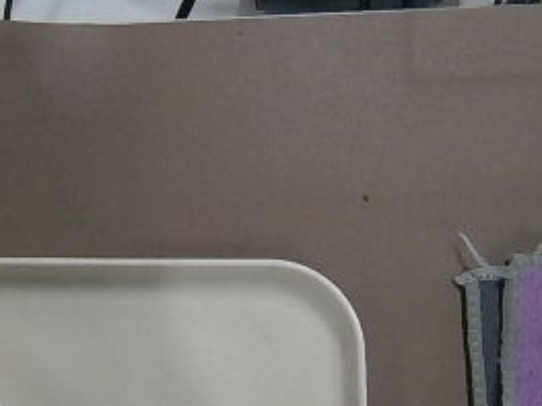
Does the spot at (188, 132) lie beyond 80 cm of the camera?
No.
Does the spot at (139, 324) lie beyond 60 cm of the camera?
No.
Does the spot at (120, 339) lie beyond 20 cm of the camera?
Yes.
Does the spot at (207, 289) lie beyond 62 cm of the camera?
No.
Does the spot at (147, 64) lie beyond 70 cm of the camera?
No.
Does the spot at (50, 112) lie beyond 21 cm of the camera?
Yes.
